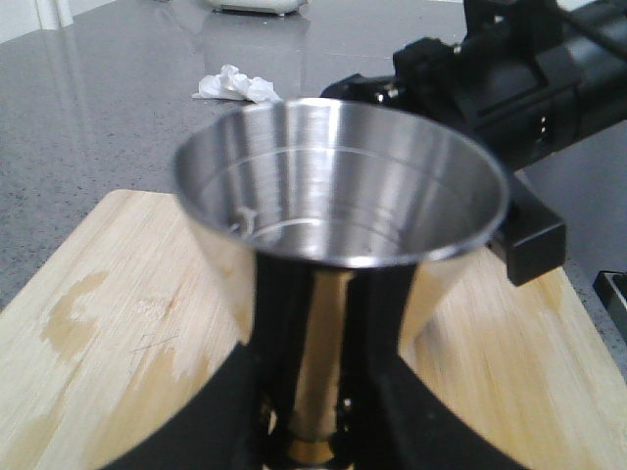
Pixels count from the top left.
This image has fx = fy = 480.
Prompt: Measured from the camera, is the jigger cup farther or closer than the tissue?
Response: Closer.

Prompt: Answer up or down. In the frame, which way is the tissue from the jigger cup?
Response: Up.

Prompt: Along the horizontal axis, does the tissue sit right of the gripper? True or false?
Response: False.

Prompt: To end up at the tissue, should the jigger cup be nudged left or right?
Response: Left.

